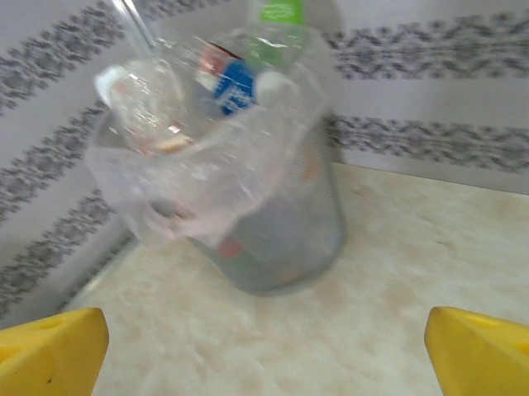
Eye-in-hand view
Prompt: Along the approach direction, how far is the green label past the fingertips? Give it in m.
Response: 0.275

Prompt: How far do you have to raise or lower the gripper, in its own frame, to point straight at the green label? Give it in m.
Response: up: 0.101

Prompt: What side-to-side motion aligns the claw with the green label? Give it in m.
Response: right: 0.020

